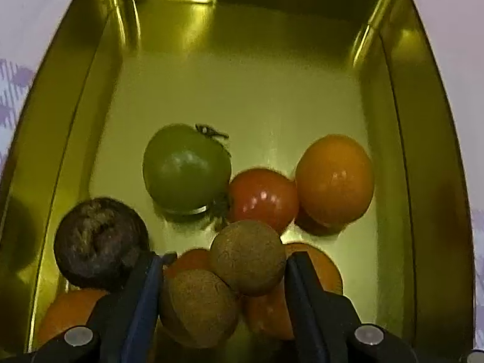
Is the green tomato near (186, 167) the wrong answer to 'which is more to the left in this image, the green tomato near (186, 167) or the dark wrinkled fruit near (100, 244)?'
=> yes
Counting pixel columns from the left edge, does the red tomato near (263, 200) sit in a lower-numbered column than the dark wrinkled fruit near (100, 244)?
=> no
